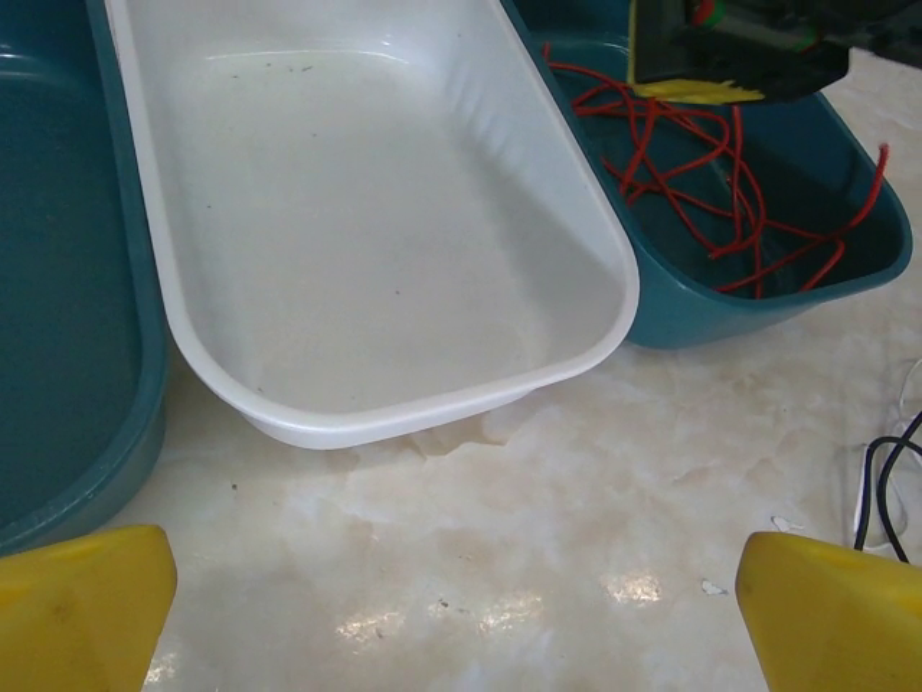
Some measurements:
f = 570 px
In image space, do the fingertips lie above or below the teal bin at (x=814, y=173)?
Below
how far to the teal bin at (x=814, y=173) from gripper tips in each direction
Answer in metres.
right: 0.193 / up: 0.025 / forward: 0.246
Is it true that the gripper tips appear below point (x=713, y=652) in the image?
No
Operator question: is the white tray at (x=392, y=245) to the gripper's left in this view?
Yes
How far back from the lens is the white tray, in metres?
0.266
